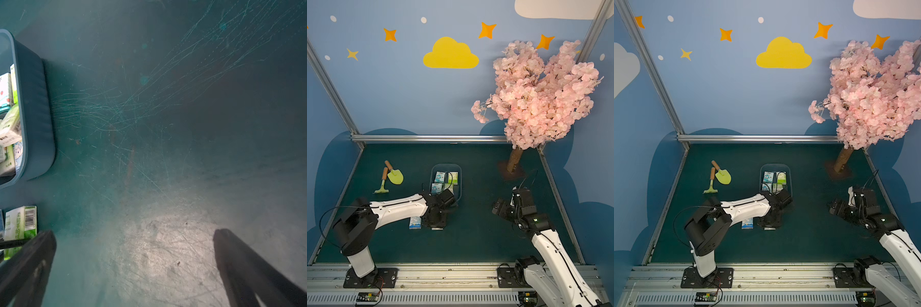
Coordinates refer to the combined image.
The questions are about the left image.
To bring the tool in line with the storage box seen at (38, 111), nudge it left.
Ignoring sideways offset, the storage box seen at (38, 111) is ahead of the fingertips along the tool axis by 216 millimeters.
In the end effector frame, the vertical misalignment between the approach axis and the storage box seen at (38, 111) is 9 millimeters up.
